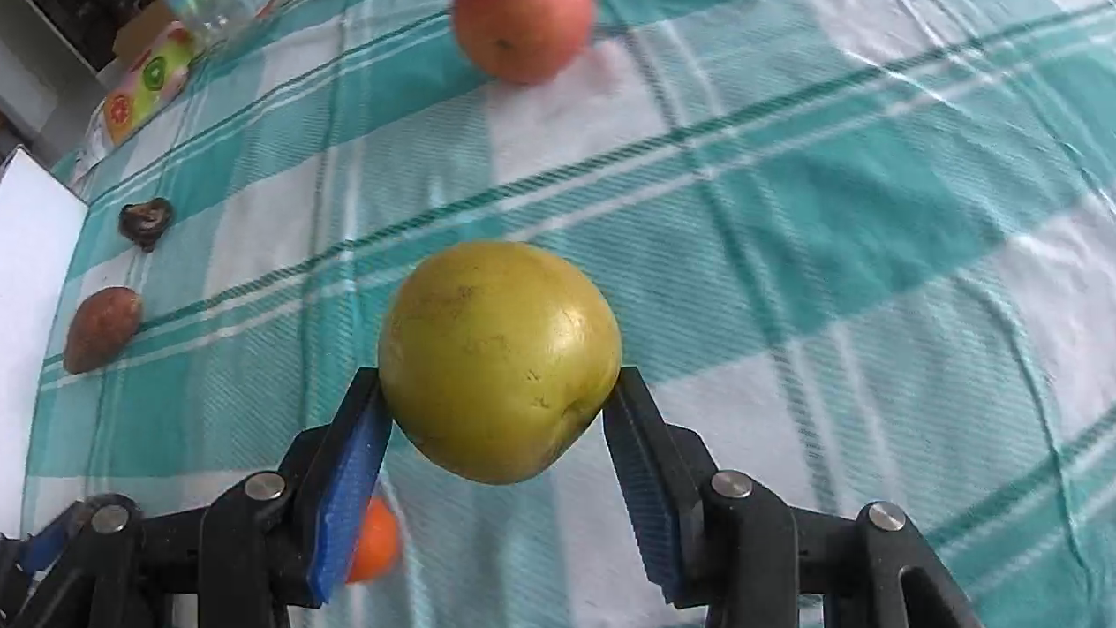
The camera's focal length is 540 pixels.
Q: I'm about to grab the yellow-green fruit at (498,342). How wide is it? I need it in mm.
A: 45 millimetres.
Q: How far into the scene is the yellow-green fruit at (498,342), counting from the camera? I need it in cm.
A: 8.7 centimetres.
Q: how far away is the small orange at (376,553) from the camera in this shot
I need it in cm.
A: 14.4 centimetres.
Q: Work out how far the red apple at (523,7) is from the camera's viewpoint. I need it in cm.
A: 21.5 centimetres.
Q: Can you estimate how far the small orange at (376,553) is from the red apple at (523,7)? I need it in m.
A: 0.212 metres.
